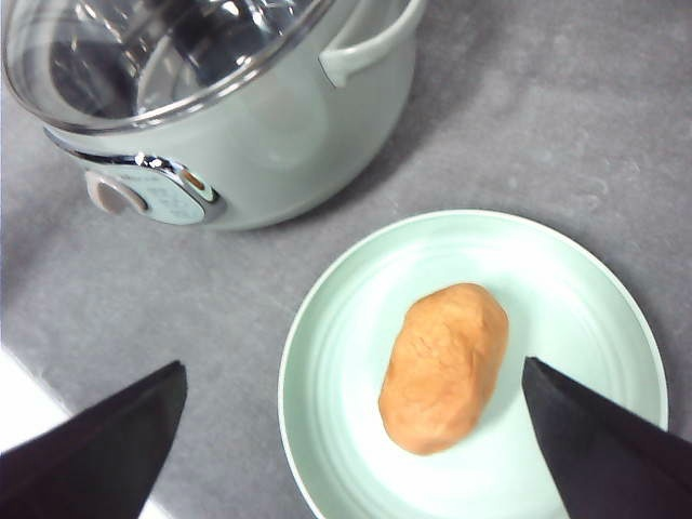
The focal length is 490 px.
Is the green plate at <575, 318> on the right-hand or left-hand side of the potato in this picture?
right
Is the potato too wide to grasp if the fingers open to 10 centimetres? Reply YES or NO.
NO.
